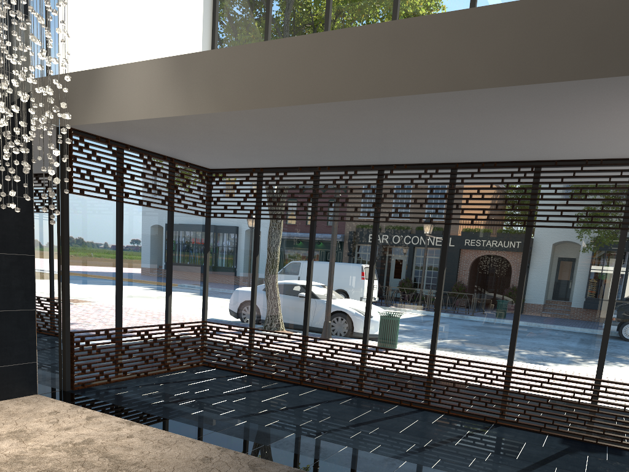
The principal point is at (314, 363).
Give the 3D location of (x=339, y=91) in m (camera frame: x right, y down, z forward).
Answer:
(0.19, -2.02, 3.94)

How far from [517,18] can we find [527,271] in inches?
109

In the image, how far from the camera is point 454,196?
588 centimetres

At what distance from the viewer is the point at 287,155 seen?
6074 millimetres

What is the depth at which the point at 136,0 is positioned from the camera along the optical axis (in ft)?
19.8

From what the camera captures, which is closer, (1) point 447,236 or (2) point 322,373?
(1) point 447,236

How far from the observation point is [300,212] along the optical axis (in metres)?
6.85

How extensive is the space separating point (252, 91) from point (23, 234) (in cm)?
277

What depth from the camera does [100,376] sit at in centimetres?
626

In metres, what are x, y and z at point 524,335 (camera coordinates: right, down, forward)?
(2.26, -0.30, 5.70)

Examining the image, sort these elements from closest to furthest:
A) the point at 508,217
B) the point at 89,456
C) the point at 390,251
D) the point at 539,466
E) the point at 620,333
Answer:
the point at 89,456, the point at 539,466, the point at 620,333, the point at 508,217, the point at 390,251

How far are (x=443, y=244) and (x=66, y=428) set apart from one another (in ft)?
14.2

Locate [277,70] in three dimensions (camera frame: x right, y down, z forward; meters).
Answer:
(-0.29, -2.30, 4.17)

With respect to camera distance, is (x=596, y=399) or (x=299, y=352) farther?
(x=299, y=352)

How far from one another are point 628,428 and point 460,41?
393 cm

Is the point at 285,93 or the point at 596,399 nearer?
the point at 285,93

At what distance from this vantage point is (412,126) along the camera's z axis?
14.7 ft

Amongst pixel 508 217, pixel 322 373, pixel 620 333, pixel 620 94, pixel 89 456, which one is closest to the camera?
pixel 620 94

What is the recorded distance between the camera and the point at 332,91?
3970mm

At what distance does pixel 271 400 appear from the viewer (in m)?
6.22

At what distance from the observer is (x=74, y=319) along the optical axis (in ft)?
19.6

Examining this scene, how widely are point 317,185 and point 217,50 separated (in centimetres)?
244

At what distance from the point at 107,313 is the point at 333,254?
2852mm
